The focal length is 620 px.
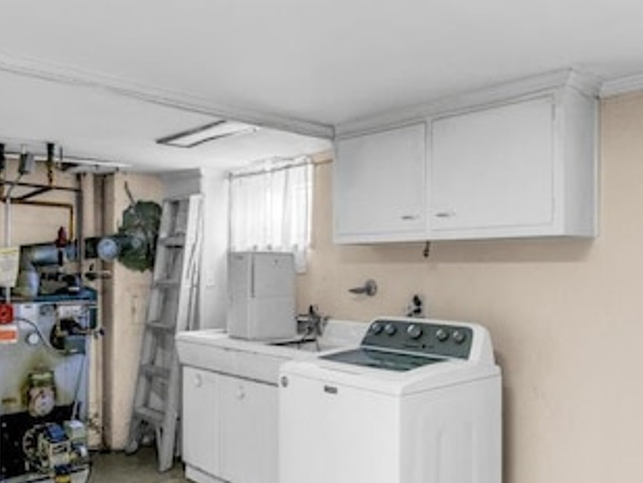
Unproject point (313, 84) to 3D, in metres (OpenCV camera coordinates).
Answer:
(-0.04, -0.67, 2.75)

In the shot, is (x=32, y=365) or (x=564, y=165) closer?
(x=564, y=165)

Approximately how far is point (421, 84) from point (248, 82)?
2.46ft

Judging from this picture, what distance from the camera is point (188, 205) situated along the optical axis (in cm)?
473

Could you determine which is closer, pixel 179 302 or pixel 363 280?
pixel 363 280

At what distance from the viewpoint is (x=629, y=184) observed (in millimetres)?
2780

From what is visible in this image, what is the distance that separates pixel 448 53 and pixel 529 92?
0.53 meters

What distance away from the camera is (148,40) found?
221 cm

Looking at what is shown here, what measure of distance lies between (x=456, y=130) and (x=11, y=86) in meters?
1.99

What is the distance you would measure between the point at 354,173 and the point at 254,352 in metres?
1.17

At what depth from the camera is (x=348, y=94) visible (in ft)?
9.58

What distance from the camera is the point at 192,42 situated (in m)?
2.23

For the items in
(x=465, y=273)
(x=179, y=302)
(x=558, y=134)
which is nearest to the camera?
(x=558, y=134)

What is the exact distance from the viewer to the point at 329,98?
117 inches

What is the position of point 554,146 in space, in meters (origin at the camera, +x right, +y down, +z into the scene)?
(0.96, -0.38, 2.67)

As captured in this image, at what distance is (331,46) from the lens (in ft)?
7.57

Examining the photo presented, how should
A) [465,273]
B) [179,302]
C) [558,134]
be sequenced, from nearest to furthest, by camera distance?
[558,134], [465,273], [179,302]

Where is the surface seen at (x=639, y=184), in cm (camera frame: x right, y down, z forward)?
(135, -24, 275)

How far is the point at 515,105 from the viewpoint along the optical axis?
9.18ft

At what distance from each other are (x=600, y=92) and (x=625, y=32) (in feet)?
2.08

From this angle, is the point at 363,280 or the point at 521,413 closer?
the point at 521,413

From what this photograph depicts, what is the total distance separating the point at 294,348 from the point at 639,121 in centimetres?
216

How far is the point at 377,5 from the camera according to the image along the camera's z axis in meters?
1.96
